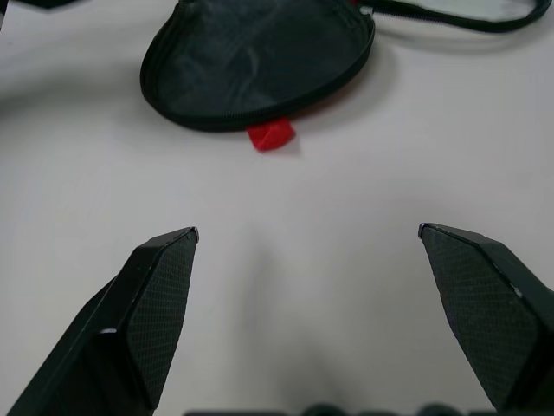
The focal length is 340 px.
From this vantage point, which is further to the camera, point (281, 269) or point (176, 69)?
point (176, 69)

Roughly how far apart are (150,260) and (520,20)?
0.31 meters

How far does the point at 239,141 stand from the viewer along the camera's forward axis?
224 mm

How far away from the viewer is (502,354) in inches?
2.63

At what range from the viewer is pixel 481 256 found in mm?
72

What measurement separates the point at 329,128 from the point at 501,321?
17.2 centimetres

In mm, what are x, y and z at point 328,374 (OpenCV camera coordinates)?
(21, 63, 128)

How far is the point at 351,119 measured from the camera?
0.22m

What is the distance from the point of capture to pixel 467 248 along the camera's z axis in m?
0.08

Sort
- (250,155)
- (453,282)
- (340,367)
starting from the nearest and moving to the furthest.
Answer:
(453,282) → (340,367) → (250,155)

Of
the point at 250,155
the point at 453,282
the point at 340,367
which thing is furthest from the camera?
the point at 250,155

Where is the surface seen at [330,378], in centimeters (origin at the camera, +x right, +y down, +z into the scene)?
(2.2, 6.4, 12.7)

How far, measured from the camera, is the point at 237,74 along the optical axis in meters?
0.25

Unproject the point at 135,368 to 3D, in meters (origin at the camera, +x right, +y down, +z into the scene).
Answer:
(-0.025, 0.030, 0.062)

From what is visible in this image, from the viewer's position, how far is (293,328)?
142mm

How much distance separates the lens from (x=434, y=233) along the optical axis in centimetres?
9.6

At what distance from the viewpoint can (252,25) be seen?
0.29 meters

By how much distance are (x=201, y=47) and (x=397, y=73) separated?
157 millimetres

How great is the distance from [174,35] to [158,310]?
0.29m

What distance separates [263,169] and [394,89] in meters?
0.11

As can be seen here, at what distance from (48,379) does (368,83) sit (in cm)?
24.5

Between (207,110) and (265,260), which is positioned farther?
(207,110)
